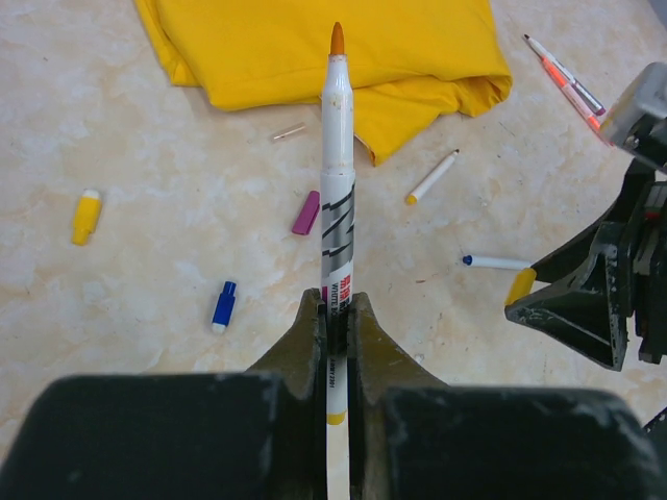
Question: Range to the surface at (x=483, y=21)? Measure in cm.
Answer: 40.1 cm

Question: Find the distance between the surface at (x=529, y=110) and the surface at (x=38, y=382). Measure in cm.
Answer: 52.6 cm

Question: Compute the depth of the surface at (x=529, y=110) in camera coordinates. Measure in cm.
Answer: 46.4 cm

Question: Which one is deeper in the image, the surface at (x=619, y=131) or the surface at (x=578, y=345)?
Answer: the surface at (x=578, y=345)

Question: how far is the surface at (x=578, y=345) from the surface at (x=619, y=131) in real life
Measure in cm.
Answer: 14.7 cm

